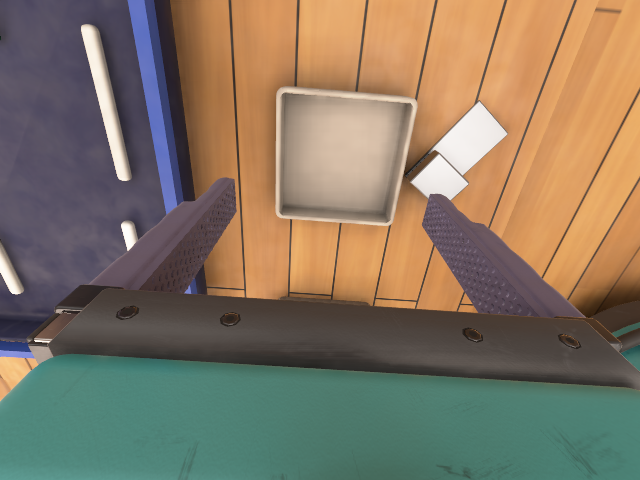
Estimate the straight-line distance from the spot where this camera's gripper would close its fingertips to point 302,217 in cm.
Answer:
12.9

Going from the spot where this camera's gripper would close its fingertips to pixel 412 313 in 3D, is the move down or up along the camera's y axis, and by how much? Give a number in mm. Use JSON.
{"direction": "down", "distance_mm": 44}

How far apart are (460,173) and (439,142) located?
3.9 centimetres

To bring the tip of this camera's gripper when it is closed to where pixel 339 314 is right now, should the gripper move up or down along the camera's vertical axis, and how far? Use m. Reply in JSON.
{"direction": "down", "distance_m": 0.044}

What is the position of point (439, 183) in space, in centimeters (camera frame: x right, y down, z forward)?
(12.4, -5.9, 31.6)

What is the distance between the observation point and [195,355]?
0.06 meters

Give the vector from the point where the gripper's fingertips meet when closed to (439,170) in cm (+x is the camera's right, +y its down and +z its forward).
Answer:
(11.4, -4.5, 10.3)

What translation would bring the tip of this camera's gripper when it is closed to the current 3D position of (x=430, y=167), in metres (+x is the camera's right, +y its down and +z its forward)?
(0.104, -0.048, 0.102)

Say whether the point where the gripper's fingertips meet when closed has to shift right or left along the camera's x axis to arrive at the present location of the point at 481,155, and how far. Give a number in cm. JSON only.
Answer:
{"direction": "right", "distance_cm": 16.5}

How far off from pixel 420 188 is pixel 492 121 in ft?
0.32

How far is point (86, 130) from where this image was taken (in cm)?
31.2

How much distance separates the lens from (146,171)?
332mm

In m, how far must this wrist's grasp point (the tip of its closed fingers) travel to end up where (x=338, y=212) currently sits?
0.14

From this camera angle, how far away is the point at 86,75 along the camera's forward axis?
0.29 metres

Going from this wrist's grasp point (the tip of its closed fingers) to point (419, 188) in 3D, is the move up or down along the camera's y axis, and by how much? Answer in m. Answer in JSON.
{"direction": "up", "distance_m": 0.029}

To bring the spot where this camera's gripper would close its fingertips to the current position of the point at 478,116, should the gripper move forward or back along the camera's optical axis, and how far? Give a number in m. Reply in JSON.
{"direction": "forward", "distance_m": 0.100}

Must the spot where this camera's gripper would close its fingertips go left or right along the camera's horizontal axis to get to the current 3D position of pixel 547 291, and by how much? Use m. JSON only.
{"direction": "right", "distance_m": 0.075}

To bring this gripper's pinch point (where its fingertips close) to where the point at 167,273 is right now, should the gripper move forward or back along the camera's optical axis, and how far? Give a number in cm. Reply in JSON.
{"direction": "back", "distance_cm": 9.3}

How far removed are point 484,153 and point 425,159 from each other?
0.216ft

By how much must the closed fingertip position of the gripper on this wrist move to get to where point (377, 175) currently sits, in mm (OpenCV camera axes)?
(56, -46, 129)
